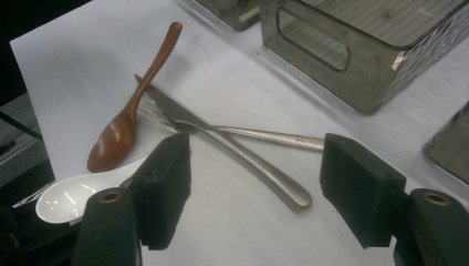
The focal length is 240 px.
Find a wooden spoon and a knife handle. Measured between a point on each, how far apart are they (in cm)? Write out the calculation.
Wooden spoon: pixel (111, 146), depth ≈ 22.9 cm
Knife handle: pixel (296, 193), depth ≈ 18.5 cm
Difference across the image ≈ 16.9 cm
Depth difference = 22.9 − 18.5 = 4.4 cm
Total distance = √(difference across the image² + depth difference²) = √(16.9² + 4.4²) = 17.5 cm
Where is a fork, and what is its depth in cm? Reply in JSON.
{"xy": [311, 143], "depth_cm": 20.9}
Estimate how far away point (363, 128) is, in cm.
21.1
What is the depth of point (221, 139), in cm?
22.1
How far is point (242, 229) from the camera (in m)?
0.185
